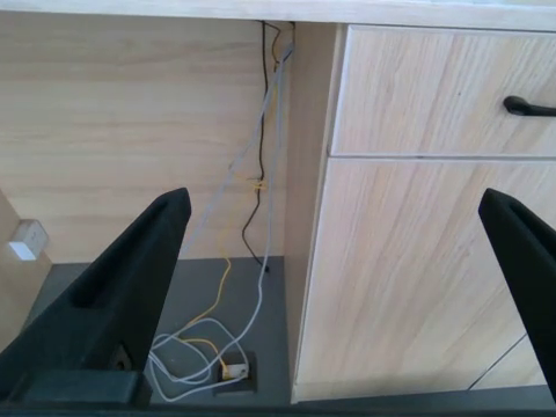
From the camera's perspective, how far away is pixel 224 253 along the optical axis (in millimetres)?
1296

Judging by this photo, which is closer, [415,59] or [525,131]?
[415,59]

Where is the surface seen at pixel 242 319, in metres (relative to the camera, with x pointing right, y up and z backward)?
(-0.101, -0.332, -1.165)

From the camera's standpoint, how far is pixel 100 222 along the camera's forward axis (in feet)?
3.906

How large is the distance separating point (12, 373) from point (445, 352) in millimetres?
798

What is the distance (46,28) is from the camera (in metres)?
0.804

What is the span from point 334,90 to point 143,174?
83.0 centimetres

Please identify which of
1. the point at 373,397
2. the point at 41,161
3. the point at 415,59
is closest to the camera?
the point at 415,59

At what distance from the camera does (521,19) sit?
280 mm

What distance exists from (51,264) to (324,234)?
1.144 meters

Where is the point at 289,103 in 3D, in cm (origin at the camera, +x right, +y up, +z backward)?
(2.6, 22.2, -83.8)

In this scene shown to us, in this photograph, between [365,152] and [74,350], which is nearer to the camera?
[74,350]

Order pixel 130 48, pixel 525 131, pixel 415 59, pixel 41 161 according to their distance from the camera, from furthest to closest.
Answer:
pixel 41 161
pixel 130 48
pixel 525 131
pixel 415 59

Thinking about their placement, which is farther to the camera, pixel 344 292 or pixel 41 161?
pixel 41 161

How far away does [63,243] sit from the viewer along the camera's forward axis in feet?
4.125

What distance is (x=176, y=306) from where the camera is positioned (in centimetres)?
120.1

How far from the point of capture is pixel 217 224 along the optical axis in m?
1.196

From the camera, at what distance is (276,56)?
0.812m

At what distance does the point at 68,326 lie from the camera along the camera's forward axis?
0.079m

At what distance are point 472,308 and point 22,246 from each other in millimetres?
1128

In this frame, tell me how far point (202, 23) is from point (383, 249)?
0.590m

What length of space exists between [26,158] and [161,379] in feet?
2.170

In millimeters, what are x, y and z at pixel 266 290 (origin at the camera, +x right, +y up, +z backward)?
(-30, -259, -1223)
